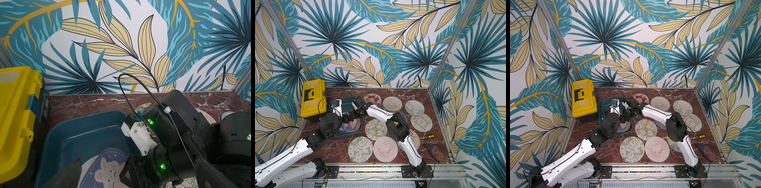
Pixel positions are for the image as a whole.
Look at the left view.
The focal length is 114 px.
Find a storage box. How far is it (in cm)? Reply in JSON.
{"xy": [87, 136], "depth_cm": 41.4}
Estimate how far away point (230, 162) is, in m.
0.120
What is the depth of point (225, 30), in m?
0.536
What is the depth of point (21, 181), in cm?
21.8
